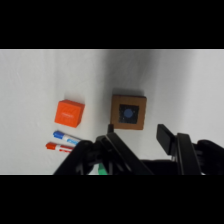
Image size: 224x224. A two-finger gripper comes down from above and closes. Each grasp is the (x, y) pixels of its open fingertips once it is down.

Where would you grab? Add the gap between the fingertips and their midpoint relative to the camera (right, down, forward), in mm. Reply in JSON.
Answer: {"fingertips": [[56, 106], [85, 117]], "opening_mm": 82, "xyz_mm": [-112, -3, 330]}

